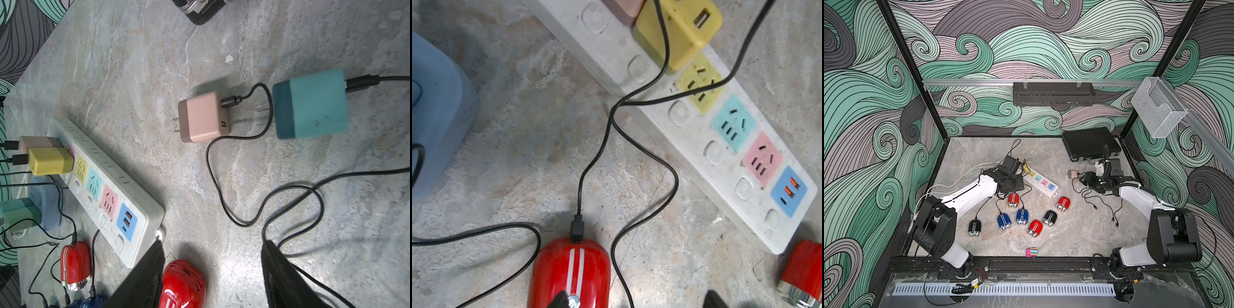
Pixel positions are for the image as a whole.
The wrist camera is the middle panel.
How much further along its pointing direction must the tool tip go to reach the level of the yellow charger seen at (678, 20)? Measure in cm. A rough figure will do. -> 8 cm
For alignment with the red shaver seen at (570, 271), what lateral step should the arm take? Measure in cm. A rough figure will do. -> left: 4 cm
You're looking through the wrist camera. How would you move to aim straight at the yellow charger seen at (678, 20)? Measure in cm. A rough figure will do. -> right: 2 cm, then up: 10 cm
